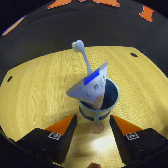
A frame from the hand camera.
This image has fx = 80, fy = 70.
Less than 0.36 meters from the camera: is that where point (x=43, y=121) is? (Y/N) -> Y
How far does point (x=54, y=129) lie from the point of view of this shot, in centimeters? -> Roughly 7.8 centimeters
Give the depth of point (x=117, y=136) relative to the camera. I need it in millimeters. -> Roughly 71 millimeters
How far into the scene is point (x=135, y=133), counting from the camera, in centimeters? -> Roughly 5.5 centimeters
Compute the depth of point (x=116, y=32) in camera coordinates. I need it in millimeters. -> Roughly 350 millimeters
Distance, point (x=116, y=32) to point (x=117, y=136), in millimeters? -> Roughly 579 millimeters
